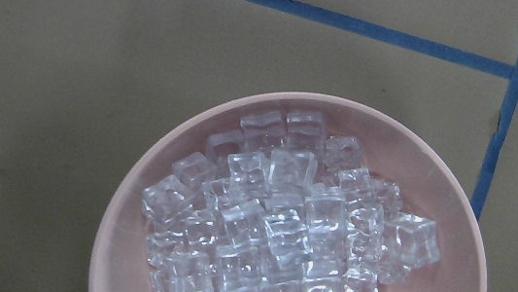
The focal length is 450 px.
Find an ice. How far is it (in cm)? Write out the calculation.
Position in the image: (262, 129)
Edge pixels: (244, 136), (285, 129)
Span in the image = sqrt((285 - 244)^2 + (136 - 129)^2) = 42 px
Real span: about 2.4 cm
Distance = focal length * real span / span in the image = 450 * 2.4 / 42 = 25.7 cm
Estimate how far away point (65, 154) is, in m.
0.322
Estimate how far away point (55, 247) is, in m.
0.325
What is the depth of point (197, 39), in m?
0.319
